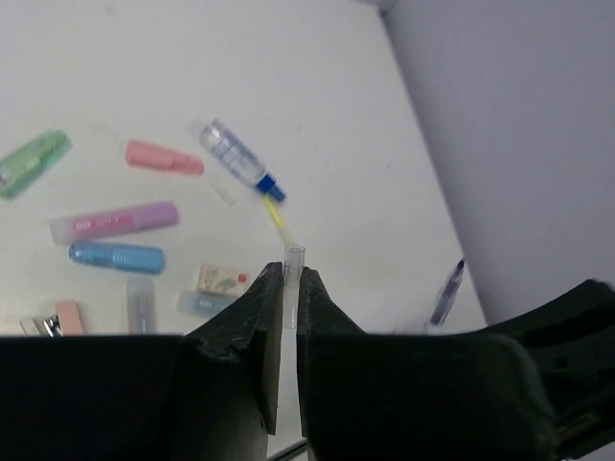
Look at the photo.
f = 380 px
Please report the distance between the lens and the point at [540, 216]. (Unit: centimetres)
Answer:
61.4 centimetres
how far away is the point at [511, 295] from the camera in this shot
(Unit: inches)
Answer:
26.3 inches
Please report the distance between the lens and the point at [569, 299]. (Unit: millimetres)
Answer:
228 millimetres
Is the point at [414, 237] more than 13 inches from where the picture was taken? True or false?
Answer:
True
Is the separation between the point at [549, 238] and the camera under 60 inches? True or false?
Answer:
True
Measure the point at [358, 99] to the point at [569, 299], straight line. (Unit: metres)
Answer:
0.517 metres
